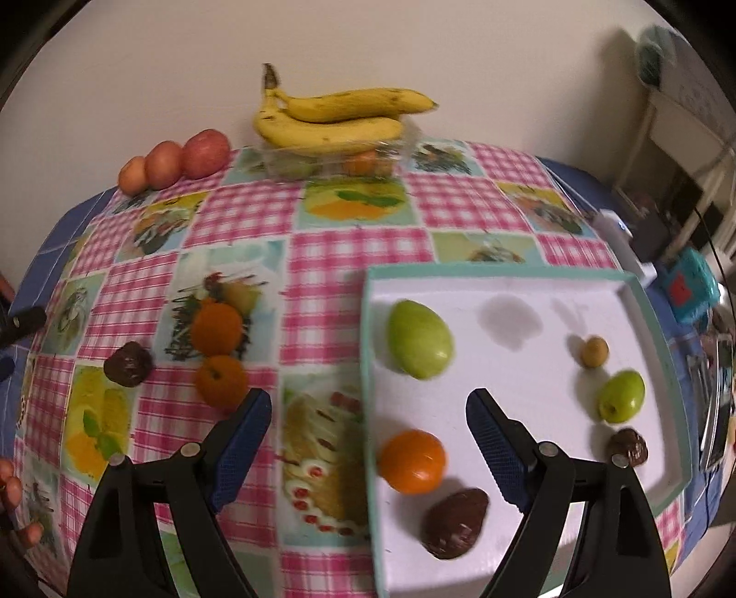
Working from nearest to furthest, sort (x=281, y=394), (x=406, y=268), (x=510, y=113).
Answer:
(x=281, y=394)
(x=406, y=268)
(x=510, y=113)

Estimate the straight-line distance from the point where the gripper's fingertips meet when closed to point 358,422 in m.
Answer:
0.05

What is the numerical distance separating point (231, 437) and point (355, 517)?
0.355ft

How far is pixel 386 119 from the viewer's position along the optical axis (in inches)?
10.66

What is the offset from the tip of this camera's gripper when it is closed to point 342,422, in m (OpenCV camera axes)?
(-0.016, 0.031, 0.039)

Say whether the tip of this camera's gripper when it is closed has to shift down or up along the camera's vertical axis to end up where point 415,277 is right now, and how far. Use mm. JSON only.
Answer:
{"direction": "up", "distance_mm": 65}

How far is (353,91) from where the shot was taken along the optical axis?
257mm

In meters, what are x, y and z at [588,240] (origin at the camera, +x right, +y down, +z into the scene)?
(0.270, -0.092, 0.256)

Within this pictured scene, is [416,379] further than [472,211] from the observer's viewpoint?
No

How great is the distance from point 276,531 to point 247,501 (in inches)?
1.04

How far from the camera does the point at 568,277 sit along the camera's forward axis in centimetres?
20.9

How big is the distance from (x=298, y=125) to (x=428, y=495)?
350 mm

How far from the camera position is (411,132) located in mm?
270

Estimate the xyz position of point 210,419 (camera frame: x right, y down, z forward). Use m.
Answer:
(-0.108, 0.072, 0.165)

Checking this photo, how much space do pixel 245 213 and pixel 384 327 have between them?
198 millimetres

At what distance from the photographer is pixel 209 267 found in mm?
233

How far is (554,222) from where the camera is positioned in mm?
270

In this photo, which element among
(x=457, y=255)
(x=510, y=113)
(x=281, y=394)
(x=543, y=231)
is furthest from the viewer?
(x=510, y=113)

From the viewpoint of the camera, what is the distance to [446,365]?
16.2cm

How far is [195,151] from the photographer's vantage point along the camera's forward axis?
295 mm

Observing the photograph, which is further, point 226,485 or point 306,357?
point 306,357

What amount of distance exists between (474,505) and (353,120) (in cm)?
38.1

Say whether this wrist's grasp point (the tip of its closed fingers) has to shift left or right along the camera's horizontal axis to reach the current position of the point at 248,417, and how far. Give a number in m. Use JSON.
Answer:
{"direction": "left", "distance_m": 0.042}

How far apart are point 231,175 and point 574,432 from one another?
48.1 centimetres

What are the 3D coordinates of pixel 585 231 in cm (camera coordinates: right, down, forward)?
(28.0, -10.8, 26.8)

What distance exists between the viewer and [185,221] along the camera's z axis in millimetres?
270

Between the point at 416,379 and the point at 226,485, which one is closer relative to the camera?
the point at 226,485
